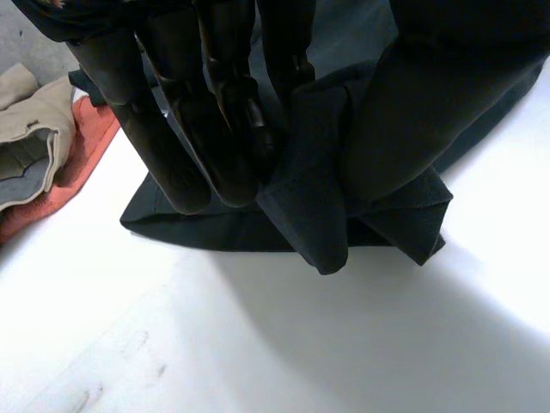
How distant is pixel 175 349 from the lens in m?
0.171

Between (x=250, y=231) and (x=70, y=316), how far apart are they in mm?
137

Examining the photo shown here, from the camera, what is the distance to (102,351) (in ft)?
0.626

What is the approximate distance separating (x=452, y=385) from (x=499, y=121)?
135mm

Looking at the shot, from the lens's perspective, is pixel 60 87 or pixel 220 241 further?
pixel 60 87

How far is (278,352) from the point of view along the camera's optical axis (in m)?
0.150

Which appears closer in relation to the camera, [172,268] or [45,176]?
[172,268]

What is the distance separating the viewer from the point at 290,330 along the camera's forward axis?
15.4 centimetres

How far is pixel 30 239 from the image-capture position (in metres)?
0.298

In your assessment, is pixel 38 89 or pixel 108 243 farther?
pixel 38 89

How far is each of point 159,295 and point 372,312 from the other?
122 millimetres

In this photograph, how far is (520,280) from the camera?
137 mm

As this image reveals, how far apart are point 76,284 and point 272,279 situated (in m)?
0.154

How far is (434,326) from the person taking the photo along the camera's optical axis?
0.449ft

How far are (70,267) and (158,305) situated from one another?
0.104m

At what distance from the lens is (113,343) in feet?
0.626

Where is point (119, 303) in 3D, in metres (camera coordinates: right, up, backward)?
(-0.096, -0.058, -0.207)

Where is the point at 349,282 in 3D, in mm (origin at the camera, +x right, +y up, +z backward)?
(34, -34, -157)

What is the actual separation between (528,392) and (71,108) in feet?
1.579

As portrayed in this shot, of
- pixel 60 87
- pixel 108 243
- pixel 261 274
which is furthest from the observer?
pixel 60 87

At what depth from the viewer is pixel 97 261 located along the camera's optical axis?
9.51 inches

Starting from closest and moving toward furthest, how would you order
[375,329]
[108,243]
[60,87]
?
[375,329]
[108,243]
[60,87]

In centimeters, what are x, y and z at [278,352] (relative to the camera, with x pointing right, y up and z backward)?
(0.1, -6.4, -15.0)
